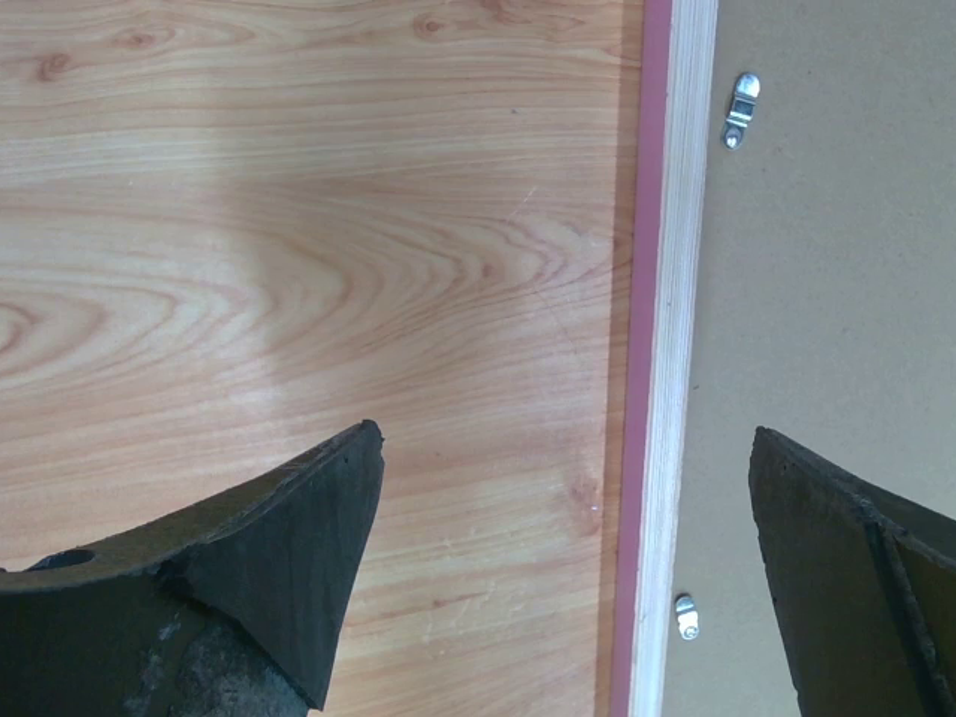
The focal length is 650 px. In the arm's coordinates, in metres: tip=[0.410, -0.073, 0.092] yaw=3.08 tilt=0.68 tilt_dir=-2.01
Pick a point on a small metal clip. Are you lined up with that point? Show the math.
Small metal clip: at (749, 82)
Where the gripper would land if it went straight down: (496, 355)
Gap right in the image ≈ 0.084 m
Gap up in the image ≈ 0.092 m
Image right, in the arm's axes = (cos(yaw), sin(yaw)) = (cos(3.08), sin(3.08)) = (-0.998, 0.062)
Image up, in the arm's axes = (-sin(yaw), cos(yaw)) = (-0.062, -0.998)
Move = gap right × image right + gap up × image up = 0.084 × (-0.998, 0.062) + 0.092 × (-0.062, -0.998) = (-0.090, -0.087) m
Goal = tip + move = (0.410, -0.073) + (-0.090, -0.087) = (0.320, -0.160) m
Distance to move = √((-0.090)² + (-0.087)²) = 0.125 m
Lined up (within 0.02 m)? 0.125 ≥ 0.02, so no
